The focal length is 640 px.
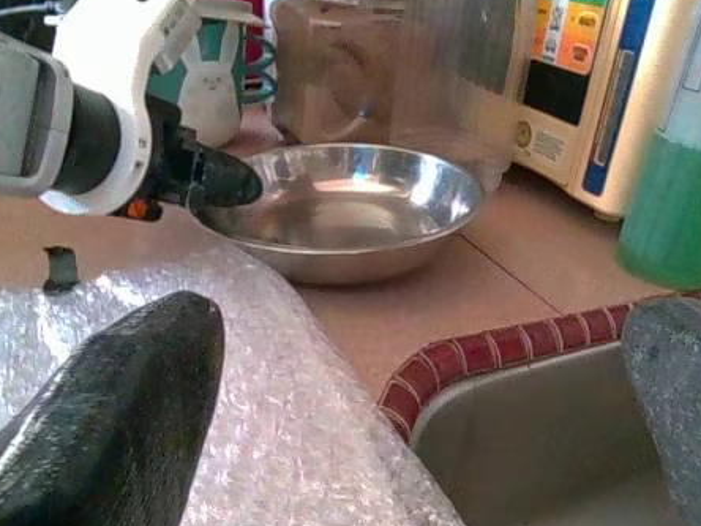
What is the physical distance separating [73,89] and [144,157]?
4.0 cm

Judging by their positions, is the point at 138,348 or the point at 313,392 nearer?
the point at 138,348

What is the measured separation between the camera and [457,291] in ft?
1.12

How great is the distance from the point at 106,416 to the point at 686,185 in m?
0.35

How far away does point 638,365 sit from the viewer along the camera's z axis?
9.4 centimetres

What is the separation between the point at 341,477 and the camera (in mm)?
187

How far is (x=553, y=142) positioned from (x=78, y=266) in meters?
0.31

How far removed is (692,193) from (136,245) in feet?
1.01

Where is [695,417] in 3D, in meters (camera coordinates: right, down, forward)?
(0.044, 0.019, 0.078)

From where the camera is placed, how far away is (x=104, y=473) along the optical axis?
6.0 centimetres

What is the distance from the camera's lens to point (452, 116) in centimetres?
47.1

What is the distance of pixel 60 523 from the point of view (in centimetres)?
5.6

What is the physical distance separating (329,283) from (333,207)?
0.282 ft

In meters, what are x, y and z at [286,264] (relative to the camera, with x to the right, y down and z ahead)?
(-0.030, 0.001, 0.308)

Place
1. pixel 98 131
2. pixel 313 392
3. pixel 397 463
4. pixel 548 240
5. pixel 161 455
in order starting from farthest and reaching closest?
pixel 548 240 → pixel 98 131 → pixel 313 392 → pixel 397 463 → pixel 161 455

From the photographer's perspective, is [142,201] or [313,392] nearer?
[313,392]

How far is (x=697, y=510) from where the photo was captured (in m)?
0.08

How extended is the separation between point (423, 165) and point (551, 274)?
0.10 metres

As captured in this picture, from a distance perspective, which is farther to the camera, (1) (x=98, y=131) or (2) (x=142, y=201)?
(2) (x=142, y=201)

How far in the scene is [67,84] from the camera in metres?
0.24

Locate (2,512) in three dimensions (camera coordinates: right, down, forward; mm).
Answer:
(-30, 21, 54)

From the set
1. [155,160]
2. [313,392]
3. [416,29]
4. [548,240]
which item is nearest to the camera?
[313,392]

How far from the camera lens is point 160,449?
0.234ft
